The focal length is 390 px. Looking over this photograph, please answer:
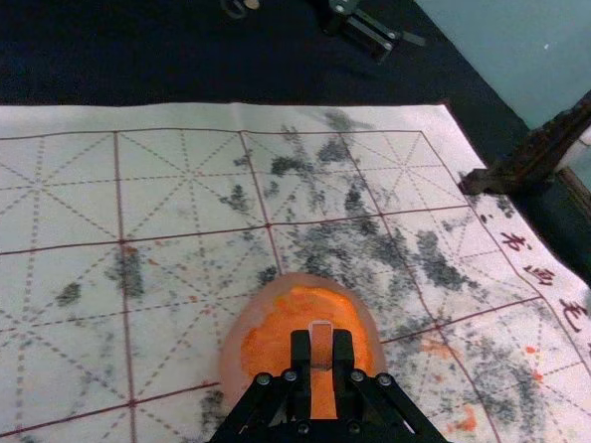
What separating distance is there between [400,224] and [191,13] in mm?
325

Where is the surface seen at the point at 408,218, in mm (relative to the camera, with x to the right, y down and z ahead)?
(95, -3, 327)

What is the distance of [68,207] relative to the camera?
0.257m

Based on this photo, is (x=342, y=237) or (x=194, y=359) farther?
(x=342, y=237)

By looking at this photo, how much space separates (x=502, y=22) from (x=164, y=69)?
0.419 metres

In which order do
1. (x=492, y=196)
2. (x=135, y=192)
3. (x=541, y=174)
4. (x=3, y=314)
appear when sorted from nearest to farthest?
(x=3, y=314)
(x=135, y=192)
(x=541, y=174)
(x=492, y=196)

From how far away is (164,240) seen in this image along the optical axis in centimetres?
26.0

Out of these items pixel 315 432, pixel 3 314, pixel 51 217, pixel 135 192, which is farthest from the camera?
pixel 135 192

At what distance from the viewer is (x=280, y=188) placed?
312mm

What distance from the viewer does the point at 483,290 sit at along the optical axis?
29.8 cm

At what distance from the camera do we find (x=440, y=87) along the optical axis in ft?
1.536

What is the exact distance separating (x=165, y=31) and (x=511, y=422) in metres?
0.444

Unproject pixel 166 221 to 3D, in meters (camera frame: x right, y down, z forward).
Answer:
(-0.088, 0.000, 0.269)

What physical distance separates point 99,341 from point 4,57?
0.864 ft

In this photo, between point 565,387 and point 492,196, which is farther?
point 492,196

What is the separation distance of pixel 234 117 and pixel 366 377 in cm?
26.8

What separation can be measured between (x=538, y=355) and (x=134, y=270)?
0.277 metres

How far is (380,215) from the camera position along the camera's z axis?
322 millimetres

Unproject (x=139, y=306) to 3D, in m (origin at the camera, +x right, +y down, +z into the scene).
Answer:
(-0.091, 0.050, 0.231)

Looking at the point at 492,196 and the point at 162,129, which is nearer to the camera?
the point at 162,129

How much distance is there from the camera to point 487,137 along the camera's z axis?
0.429m

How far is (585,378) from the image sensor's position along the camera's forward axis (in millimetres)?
268

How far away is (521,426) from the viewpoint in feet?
0.782
